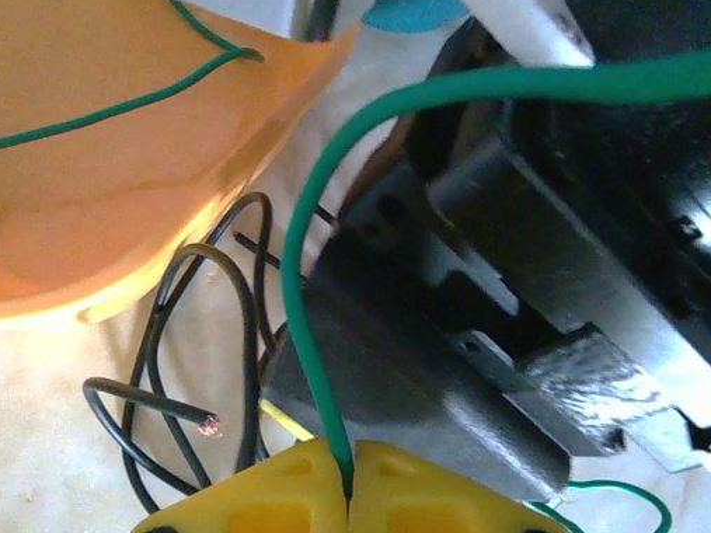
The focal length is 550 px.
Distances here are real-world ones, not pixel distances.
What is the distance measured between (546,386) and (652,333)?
0.026m

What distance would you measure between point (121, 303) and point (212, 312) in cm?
3.0

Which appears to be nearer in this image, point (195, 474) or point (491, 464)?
point (491, 464)

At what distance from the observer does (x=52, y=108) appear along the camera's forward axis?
0.634 ft

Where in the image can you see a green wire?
[305,223]

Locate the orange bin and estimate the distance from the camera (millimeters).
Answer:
[73,139], 192 millimeters

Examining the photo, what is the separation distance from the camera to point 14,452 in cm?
16.1

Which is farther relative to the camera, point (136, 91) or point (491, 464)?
point (136, 91)

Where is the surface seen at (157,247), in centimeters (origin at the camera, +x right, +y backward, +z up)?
(-5.0, -13.8, 0.5)

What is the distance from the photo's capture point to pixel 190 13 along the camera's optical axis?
0.721 feet

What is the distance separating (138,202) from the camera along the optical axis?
191 millimetres

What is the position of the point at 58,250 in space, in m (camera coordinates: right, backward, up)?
(-0.098, -0.179, 0.005)

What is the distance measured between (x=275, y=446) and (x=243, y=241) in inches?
2.81

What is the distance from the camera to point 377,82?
0.775ft

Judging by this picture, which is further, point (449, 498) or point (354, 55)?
point (354, 55)

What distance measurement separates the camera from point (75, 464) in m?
0.164

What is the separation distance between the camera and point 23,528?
0.509 feet

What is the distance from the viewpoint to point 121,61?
0.674 feet

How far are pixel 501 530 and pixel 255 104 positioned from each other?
18.3 centimetres
